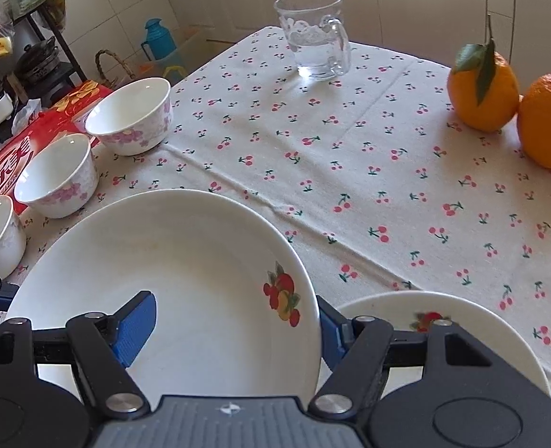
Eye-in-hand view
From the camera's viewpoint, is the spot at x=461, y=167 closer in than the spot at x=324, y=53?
yep
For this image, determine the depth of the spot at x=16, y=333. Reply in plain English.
The distance between the camera and the spot at x=16, y=333 comes out to 2.8 inches.
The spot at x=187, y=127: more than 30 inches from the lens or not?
nope
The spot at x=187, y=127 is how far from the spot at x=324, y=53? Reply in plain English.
The segment joining the spot at x=324, y=53 and the spot at x=187, y=127 has a length of 7.3 inches.
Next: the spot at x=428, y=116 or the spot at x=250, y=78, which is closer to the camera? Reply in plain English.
Depth-wise, of the spot at x=428, y=116 and the spot at x=250, y=78, the nearer is the spot at x=428, y=116.
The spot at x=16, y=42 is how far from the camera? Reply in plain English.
Along the camera's viewing axis, the spot at x=16, y=42 is 44.1 inches out.
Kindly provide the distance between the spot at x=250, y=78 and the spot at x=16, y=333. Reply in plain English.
The distance from the spot at x=250, y=78 to the spot at x=16, y=333 is 17.0 inches.
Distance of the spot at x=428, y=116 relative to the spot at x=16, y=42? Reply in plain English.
The 3D distance between the spot at x=16, y=42 and the spot at x=428, y=116 comes to 66.2 inches.
